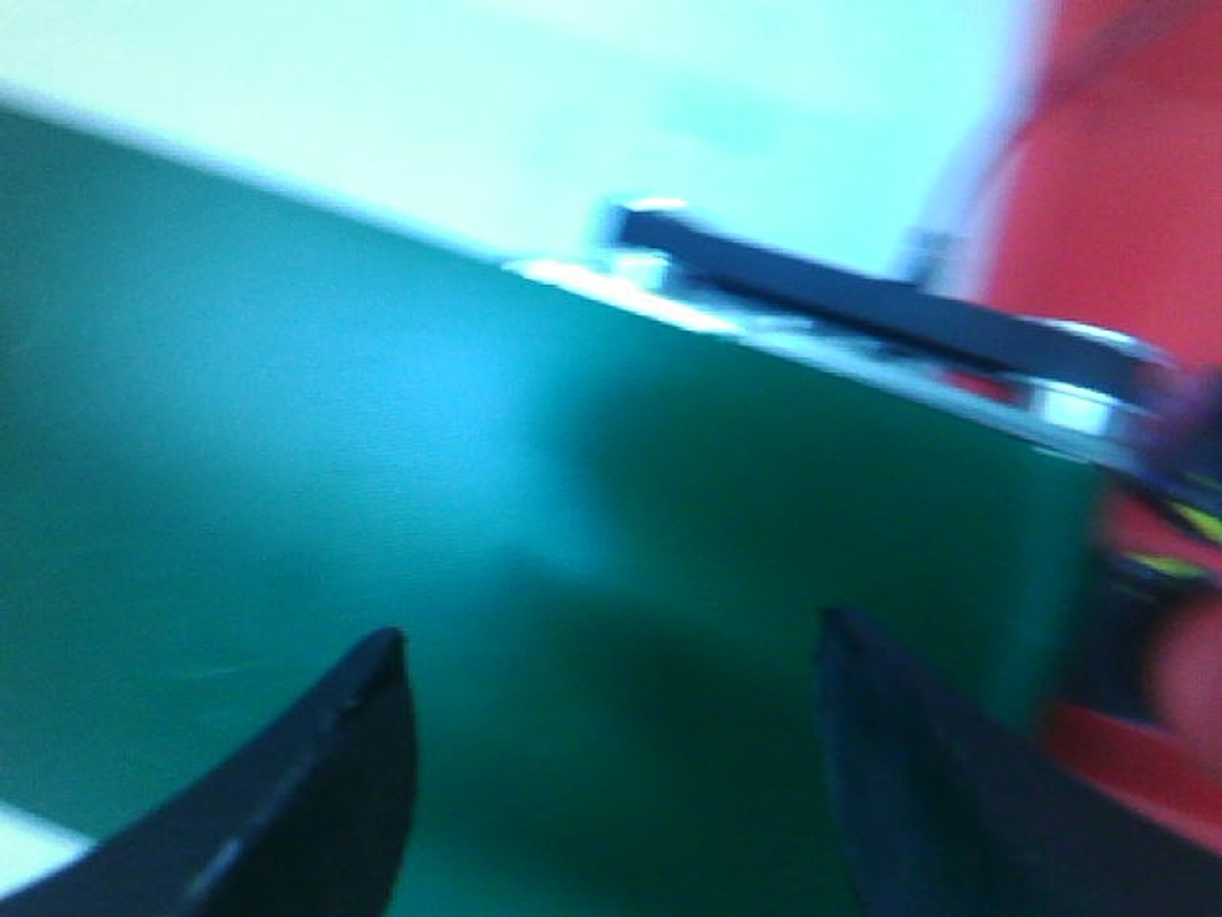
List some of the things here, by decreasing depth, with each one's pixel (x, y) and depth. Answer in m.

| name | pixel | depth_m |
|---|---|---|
| red container | [1112, 214] | 0.257 |
| black plastic strip | [972, 337] | 0.196 |
| green box | [249, 434] | 0.191 |

